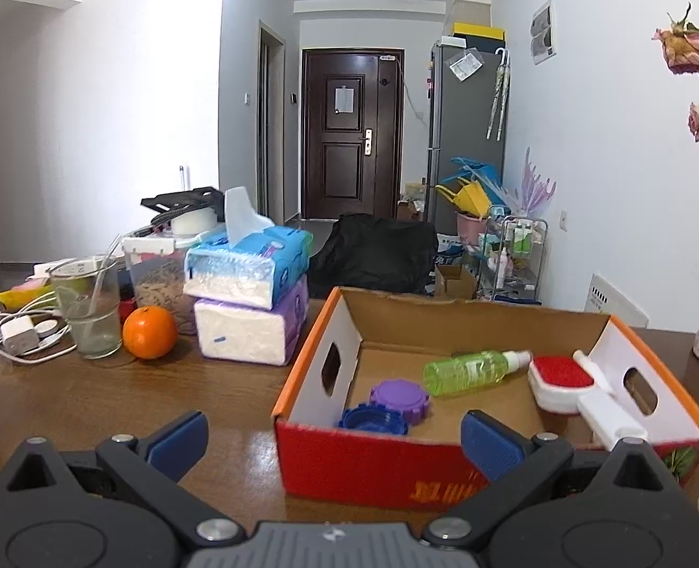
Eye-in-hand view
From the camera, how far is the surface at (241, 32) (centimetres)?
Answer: 252.5
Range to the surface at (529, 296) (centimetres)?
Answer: 191.7
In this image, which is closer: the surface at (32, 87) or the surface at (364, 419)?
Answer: surface at (364, 419)
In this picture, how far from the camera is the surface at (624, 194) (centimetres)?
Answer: 112.4
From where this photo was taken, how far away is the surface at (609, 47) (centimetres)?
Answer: 106.6
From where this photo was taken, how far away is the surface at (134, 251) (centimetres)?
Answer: 41.5
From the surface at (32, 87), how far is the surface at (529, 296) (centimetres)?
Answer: 411.7
